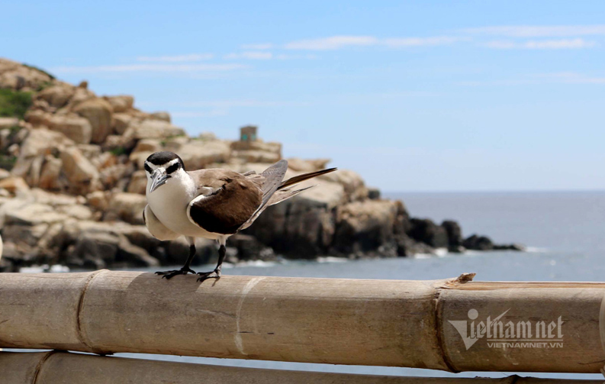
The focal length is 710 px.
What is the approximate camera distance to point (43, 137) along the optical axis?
4594cm

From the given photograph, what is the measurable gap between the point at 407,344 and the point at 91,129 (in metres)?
49.7

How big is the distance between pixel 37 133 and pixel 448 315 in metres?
47.0

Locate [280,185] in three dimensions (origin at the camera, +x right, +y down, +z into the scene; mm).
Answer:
(-155, -48, 4961)

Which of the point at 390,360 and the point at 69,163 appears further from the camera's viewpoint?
the point at 69,163

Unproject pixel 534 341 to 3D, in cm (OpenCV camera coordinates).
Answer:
(94, 61, 288)

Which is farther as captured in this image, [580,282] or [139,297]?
[139,297]

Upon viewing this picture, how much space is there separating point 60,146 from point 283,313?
4510 centimetres

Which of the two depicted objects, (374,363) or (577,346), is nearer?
(577,346)

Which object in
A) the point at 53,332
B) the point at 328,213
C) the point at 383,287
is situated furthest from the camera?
the point at 328,213

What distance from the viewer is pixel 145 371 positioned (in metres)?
3.78

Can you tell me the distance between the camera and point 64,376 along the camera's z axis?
3.98 m

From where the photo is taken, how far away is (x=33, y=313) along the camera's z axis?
13.3ft

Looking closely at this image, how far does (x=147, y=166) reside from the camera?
4121 mm

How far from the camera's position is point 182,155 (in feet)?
140

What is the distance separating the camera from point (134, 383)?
3770 mm

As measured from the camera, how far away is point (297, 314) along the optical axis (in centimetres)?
342

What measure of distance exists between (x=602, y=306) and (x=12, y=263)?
3846 cm

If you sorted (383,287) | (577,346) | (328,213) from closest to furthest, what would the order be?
(577,346) < (383,287) < (328,213)

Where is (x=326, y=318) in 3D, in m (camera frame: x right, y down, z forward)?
(0.11, 0.60, 3.36)

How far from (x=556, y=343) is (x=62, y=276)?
8.95 feet

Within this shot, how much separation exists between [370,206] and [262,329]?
44.4m

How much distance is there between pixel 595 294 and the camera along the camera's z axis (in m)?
2.80
